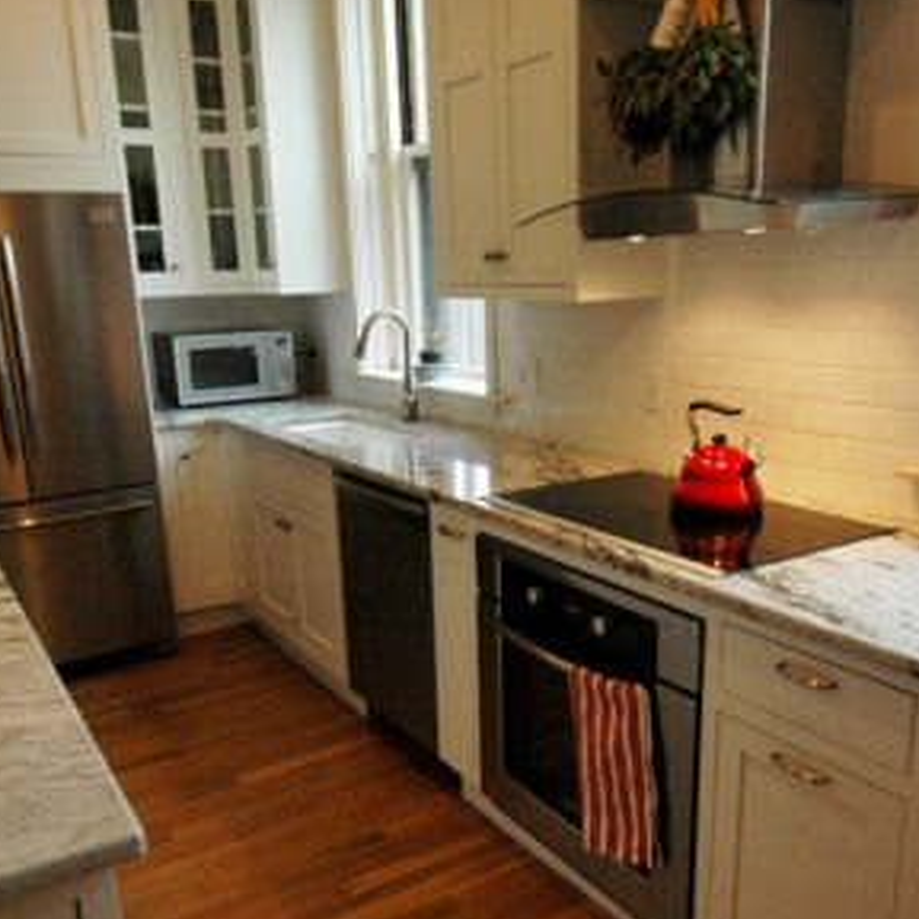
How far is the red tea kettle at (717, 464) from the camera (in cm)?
204.7
